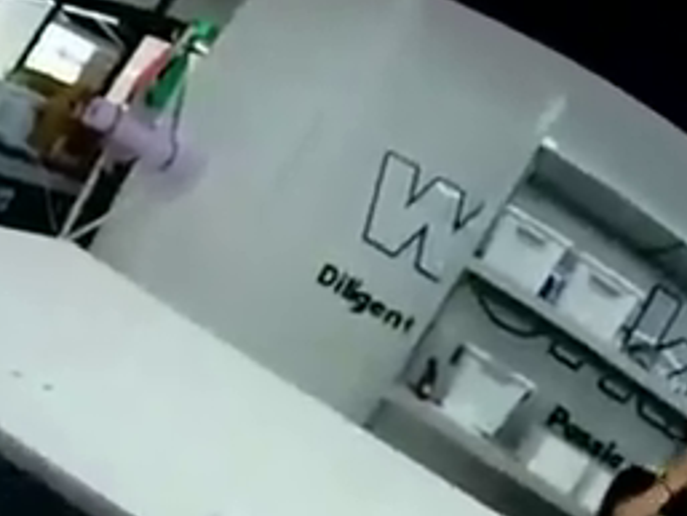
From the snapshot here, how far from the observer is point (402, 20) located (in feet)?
9.15

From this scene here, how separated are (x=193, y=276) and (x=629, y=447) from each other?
2.31 metres

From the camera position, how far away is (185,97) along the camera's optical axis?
279.7 centimetres

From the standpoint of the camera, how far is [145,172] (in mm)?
2786

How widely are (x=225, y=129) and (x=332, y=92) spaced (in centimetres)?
55.9

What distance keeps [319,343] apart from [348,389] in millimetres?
261

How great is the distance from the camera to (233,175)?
2777mm

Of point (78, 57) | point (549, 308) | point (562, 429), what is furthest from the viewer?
point (78, 57)

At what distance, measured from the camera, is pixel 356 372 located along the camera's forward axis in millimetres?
2645

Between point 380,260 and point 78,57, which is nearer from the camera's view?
point 380,260

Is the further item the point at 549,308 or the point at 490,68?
the point at 490,68

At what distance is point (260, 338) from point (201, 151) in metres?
1.00

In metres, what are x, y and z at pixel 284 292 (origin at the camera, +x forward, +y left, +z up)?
(2.753, 0.285, -0.167)

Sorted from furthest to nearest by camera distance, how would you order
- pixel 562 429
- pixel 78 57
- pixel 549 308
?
pixel 78 57 → pixel 562 429 → pixel 549 308

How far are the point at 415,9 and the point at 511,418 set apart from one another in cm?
216.6

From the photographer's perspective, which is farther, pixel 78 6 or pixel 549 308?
pixel 78 6

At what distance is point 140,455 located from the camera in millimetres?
436

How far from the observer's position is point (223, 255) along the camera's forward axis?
275.9 centimetres

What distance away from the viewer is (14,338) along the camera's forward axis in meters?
0.51

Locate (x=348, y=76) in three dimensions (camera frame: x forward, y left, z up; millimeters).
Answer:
(2793, -21, 939)

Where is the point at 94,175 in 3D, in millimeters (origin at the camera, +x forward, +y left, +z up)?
(2443, 1138, 435)

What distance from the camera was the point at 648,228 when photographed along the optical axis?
2113mm

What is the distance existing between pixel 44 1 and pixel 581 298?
453.4cm
